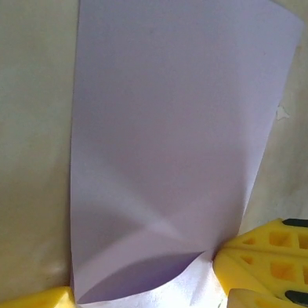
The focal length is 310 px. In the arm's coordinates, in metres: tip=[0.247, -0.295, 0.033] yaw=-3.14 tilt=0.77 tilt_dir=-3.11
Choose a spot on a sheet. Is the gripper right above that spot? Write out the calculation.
Sheet: pixel (169, 141)
Going straight down, the gripper lands at: (112, 273)
Gap right in the picture ≈ 0.026 m
Gap up in the picture ≈ 0.042 m
Picture right, in the arm's axes = (cos(yaw), sin(yaw)) = (cos(-3.14), sin(-3.14)) = (-1.000, -0.002)
Picture up, in the arm's axes = (-sin(yaw), cos(yaw)) = (0.002, -1.000)
Move = gap right · picture right + gap up · picture up = 0.026 · (-1.000, -0.002) + 0.042 · (0.002, -1.000) = (-0.026, -0.042) m
Target = tip + move = (0.247, -0.295) + (-0.026, -0.042) = (0.221, -0.337) m
Distance to move = √((-0.026)² + (-0.042)²) = 0.049 m
Lined up (within 0.02 m)? 0.049 ≥ 0.02, so no
